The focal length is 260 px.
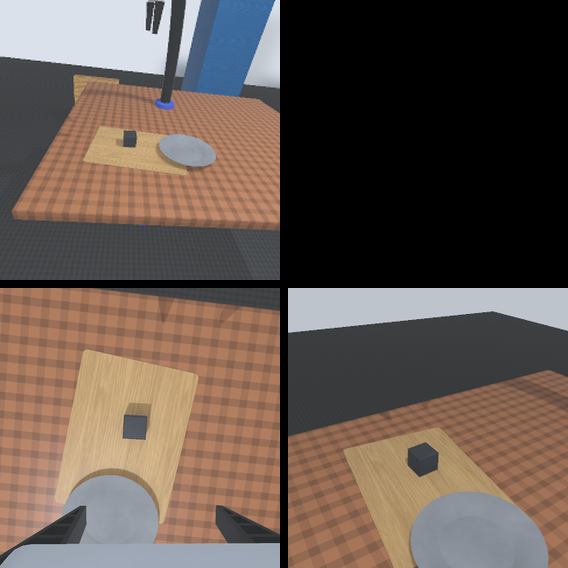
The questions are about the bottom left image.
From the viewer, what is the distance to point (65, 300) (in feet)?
1.466

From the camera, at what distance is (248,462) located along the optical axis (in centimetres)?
48.4

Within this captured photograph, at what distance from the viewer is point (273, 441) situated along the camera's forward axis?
0.481 meters

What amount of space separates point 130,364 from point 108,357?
0.042 m

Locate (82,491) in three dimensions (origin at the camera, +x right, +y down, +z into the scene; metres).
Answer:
(-0.104, 0.114, 0.465)

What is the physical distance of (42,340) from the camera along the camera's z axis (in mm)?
453

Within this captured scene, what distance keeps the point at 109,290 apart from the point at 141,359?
0.427 ft

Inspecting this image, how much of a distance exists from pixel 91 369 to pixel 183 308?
0.632ft

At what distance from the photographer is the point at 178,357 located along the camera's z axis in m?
0.462

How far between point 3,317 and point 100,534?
428 millimetres

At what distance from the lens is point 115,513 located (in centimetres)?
48.1

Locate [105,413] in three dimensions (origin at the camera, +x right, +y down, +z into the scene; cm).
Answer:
(-6.2, -2.7, 46.6)

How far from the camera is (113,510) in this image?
48.0 centimetres

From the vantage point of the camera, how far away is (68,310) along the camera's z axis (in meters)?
0.449

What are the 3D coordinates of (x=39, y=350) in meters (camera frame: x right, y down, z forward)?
(-0.178, -0.137, 0.454)

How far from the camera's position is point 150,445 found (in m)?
0.474
